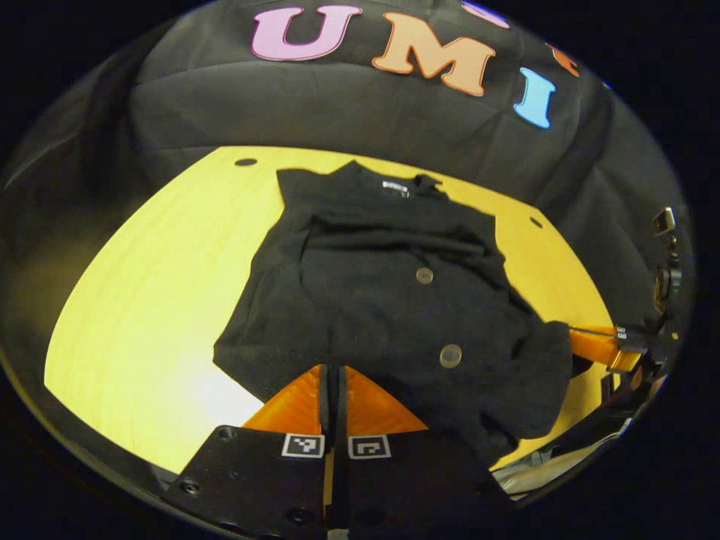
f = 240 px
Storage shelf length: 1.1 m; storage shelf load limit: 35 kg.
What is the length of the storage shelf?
1.1 m

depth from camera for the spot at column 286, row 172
Around 35.0 cm.

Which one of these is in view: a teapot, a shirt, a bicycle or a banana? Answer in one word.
Shirt

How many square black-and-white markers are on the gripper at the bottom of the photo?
There are two markers on it.

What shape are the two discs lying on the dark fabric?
They are round.

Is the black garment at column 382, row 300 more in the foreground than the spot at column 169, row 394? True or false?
false

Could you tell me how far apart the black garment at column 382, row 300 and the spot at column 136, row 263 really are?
The distance is about 31.1 cm.

